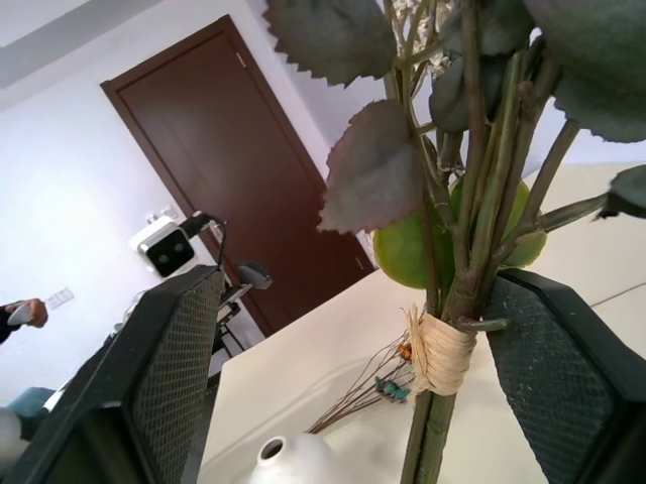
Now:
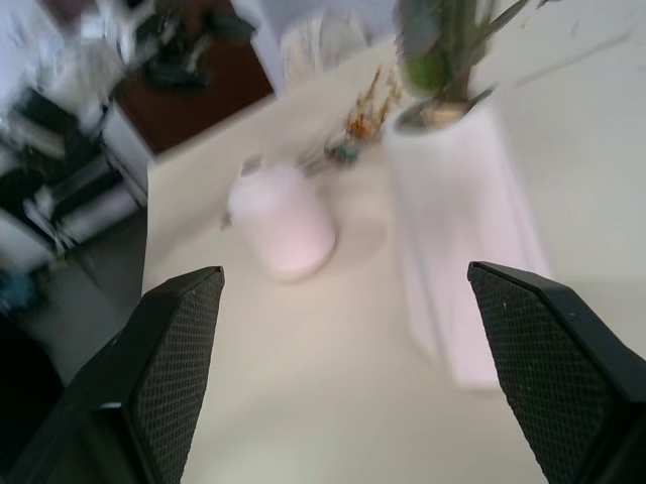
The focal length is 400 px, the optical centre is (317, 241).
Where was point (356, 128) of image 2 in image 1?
[408, 351]
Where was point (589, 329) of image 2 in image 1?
on the gripper
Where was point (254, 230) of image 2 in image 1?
out of view
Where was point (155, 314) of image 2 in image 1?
on the gripper
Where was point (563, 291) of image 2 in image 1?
on the gripper
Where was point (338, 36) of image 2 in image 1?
hidden
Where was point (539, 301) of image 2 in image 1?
on the gripper
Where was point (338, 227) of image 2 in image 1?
out of view
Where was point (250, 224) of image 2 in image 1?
out of view
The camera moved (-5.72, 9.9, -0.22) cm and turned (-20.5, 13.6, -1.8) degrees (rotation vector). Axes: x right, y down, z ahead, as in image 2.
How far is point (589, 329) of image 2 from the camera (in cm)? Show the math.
Same point in image 1: it moves with the camera, so can't triangulate
Depth ≈ 6.6 cm
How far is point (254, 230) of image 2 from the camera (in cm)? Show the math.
Same point in image 1: out of view, so can't triangulate
Depth ≈ 32.5 cm
